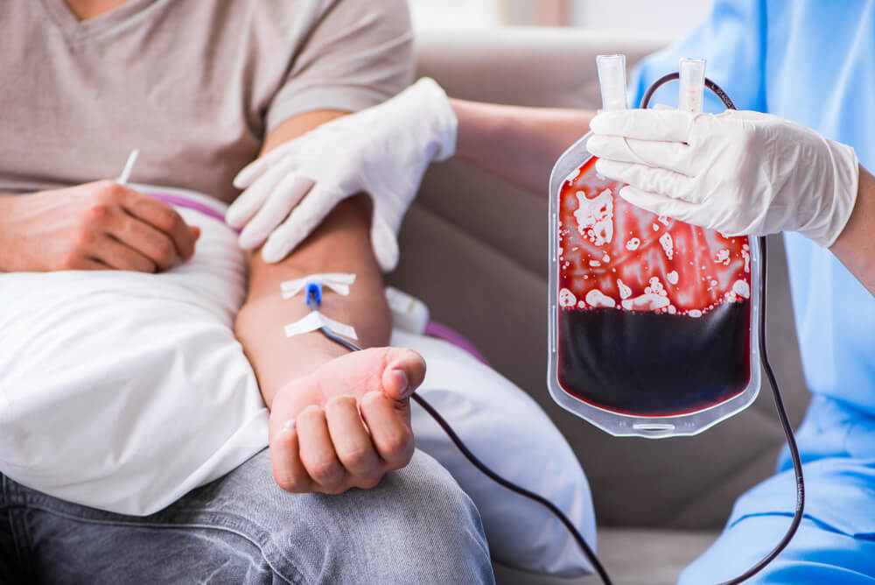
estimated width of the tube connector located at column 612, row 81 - 1.5 centimetres
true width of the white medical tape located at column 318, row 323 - 1.1 centimetres
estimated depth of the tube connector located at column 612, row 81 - 59.2 centimetres
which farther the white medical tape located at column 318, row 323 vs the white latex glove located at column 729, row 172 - the white medical tape
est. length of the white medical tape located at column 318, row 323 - 4.8 centimetres
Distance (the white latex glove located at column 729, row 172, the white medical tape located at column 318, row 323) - 27.6 centimetres
